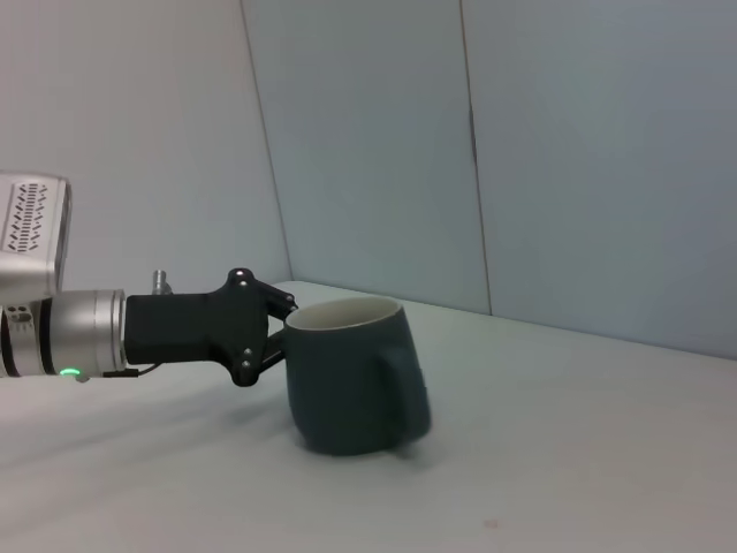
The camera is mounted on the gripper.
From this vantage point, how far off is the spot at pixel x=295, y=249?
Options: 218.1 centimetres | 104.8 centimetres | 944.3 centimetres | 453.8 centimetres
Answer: 104.8 centimetres
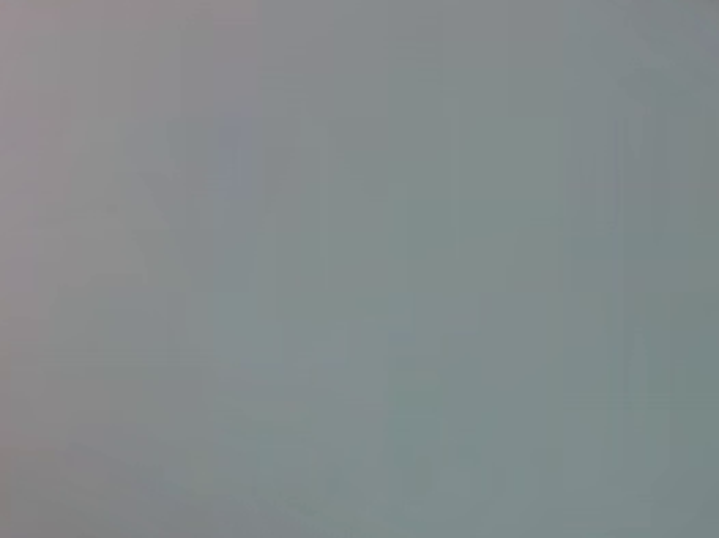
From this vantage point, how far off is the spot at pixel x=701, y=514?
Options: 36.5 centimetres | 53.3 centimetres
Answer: 53.3 centimetres
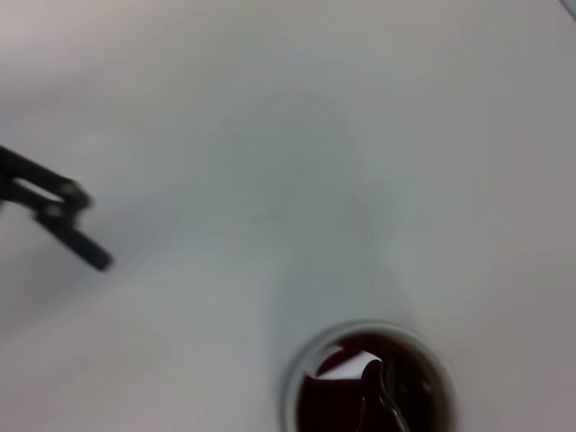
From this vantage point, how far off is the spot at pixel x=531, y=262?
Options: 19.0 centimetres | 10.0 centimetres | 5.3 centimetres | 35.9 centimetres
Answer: 35.9 centimetres
